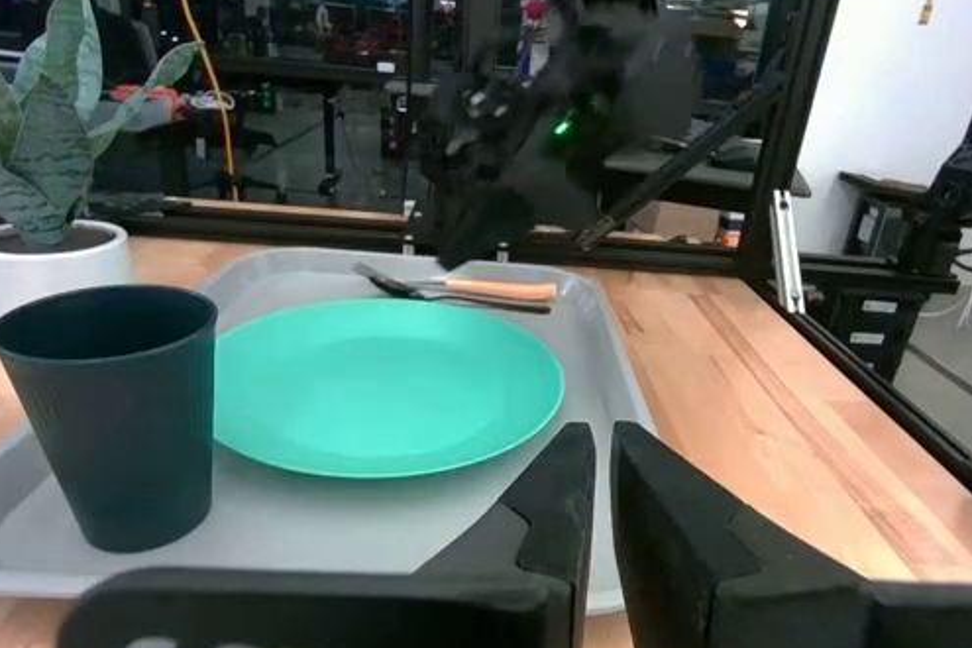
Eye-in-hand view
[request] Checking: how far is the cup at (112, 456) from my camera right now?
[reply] 26.5 centimeters
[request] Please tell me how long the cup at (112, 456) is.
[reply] 12.2 centimeters
